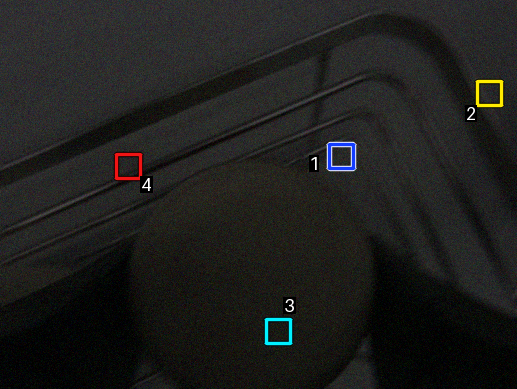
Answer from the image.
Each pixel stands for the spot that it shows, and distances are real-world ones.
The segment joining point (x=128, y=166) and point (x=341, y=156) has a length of 11 cm.
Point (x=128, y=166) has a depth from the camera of 23 cm.
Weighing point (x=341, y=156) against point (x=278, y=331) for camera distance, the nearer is point (x=278, y=331).
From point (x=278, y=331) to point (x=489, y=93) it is 19 cm.
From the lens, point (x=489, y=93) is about 23 cm away.
